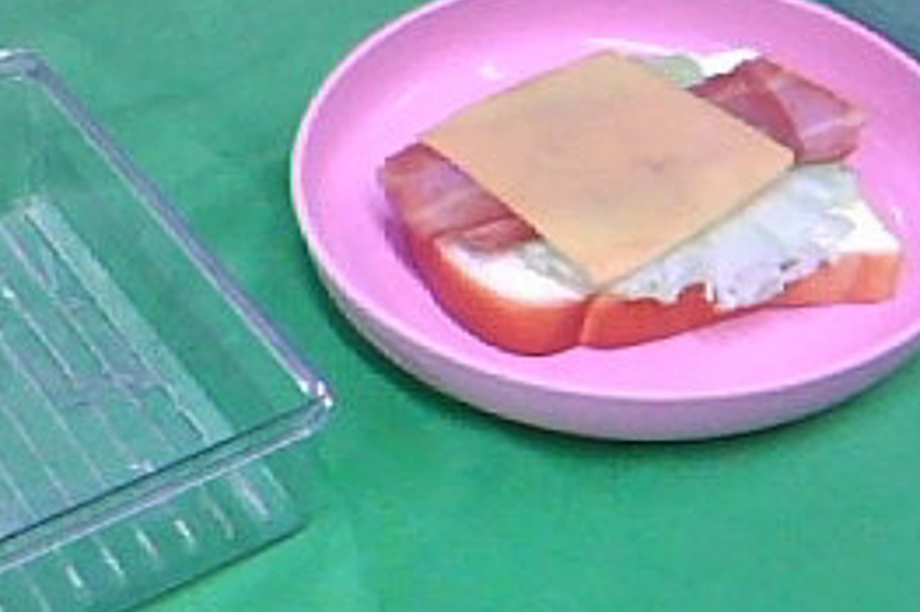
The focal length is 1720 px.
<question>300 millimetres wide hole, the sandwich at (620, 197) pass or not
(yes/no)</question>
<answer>yes</answer>
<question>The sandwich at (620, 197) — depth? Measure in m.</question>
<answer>Around 0.512 metres.</answer>
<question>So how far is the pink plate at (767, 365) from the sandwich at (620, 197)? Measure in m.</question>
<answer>Looks like 0.066 metres.</answer>
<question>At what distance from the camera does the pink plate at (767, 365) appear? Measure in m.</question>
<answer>I'd say 0.504 metres.</answer>
